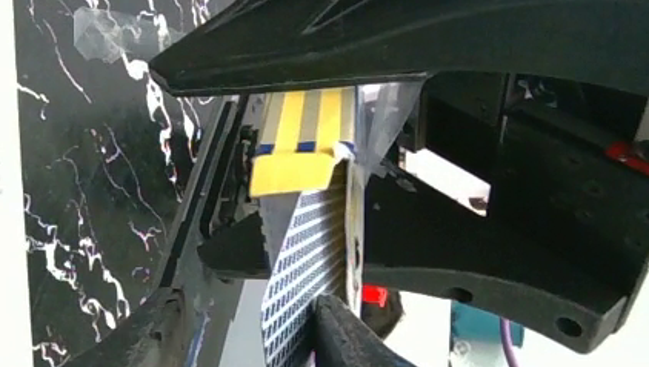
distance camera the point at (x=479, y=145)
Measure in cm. About 22.1 cm from the camera.
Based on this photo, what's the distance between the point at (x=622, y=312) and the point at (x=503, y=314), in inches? About 1.3 in apart.
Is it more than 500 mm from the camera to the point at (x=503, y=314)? Nope
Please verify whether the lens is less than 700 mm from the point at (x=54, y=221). Yep
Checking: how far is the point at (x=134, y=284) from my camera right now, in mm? Close to 395 mm.
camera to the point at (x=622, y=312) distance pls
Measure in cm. About 20.1 cm from the camera.
